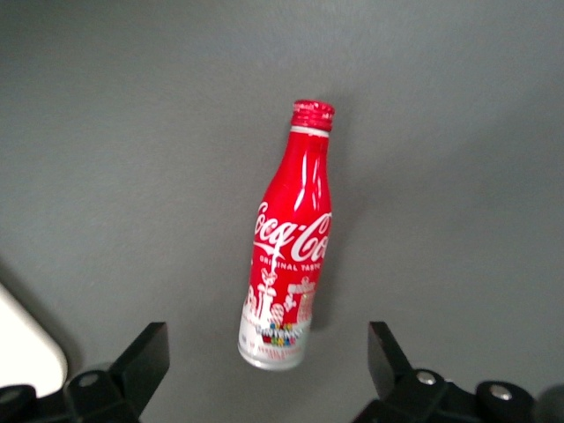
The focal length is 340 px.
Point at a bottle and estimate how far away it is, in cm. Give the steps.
Location: (286, 265)
Opposite edges: (268, 369), (315, 100)
Span in the image = √((315 − 268)² + (369 − 100)²) = 273 px
Actual span ≈ 17.4 cm
Depth = focal length × actual span ÷ span in the image = 340 × 17.4 ÷ 273 = 21.7 cm
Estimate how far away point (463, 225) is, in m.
0.265
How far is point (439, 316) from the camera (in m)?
0.278
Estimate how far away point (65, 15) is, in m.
0.242
